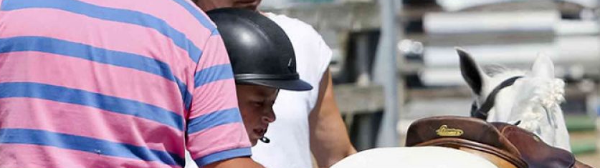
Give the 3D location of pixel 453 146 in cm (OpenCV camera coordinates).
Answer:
(35, 14, 649)

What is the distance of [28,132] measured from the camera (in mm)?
4873

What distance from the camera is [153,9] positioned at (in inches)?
193

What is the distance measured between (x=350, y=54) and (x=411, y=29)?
2533cm

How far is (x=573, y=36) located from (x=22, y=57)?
1151 inches

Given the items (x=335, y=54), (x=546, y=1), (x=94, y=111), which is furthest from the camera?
(x=546, y=1)

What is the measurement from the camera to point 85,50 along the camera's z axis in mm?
4797

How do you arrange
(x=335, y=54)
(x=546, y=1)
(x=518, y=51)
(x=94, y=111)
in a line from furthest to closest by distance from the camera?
(x=546, y=1), (x=518, y=51), (x=335, y=54), (x=94, y=111)

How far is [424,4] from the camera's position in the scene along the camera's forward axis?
4854 centimetres

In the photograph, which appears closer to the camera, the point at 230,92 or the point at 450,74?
the point at 230,92

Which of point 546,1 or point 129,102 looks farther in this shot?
point 546,1

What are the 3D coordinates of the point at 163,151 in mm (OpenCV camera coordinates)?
(-236, 116, 4982)

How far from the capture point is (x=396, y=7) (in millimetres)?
13091

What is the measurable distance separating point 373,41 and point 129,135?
22.8ft

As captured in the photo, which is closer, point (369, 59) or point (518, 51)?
point (369, 59)

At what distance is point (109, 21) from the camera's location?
15.9 ft

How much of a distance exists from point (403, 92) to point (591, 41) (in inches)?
513

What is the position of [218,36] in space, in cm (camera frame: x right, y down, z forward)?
(-14, -8, 509)

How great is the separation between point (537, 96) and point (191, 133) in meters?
2.25

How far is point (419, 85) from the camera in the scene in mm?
32006

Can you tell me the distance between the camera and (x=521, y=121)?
709 centimetres

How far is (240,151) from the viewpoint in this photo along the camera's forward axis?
5.07m

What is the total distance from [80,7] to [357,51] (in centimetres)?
698
